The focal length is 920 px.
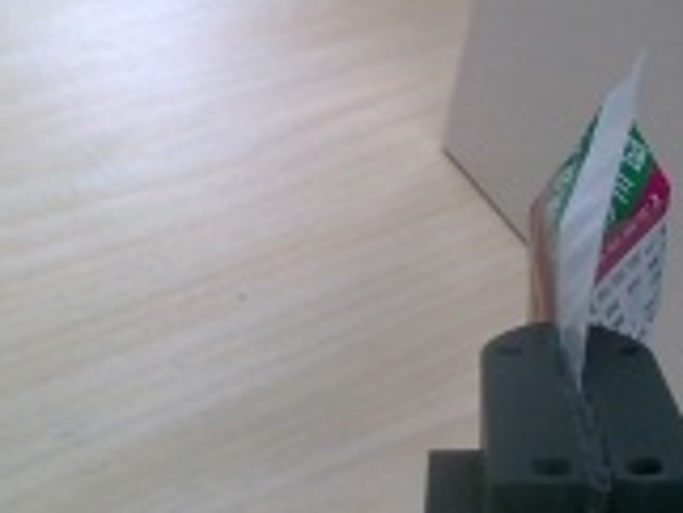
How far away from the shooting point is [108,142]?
26.8 centimetres

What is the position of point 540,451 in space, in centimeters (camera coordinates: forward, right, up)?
(8.3, 1.8, -1.8)

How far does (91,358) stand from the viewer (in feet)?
0.718

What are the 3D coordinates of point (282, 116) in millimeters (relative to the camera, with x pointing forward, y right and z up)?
(285, -16, 41)

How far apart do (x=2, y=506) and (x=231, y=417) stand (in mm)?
50

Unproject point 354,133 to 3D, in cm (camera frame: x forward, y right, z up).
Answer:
(28.4, 0.5, 3.6)

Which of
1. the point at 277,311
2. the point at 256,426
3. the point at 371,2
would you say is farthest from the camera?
the point at 371,2

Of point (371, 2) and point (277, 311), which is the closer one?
point (277, 311)

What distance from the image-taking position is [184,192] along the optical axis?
0.846 ft

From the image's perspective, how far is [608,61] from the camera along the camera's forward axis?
20.9 cm

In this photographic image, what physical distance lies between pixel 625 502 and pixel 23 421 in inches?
6.29

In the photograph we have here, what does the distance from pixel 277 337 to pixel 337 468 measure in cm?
3.9

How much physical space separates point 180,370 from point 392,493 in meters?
0.057

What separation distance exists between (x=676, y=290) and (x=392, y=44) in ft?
0.480

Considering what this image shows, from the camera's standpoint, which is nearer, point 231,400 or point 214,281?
point 231,400

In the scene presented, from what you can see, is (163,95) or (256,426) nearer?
(256,426)

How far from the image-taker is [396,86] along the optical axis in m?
0.302

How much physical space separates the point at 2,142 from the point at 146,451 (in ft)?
0.343

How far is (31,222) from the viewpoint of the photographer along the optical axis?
24.5cm

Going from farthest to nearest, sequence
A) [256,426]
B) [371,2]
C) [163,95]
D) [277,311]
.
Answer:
[371,2] > [163,95] > [277,311] > [256,426]

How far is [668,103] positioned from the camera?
197 mm

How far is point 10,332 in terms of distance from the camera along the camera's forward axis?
22.2 cm

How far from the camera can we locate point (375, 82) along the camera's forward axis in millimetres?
303
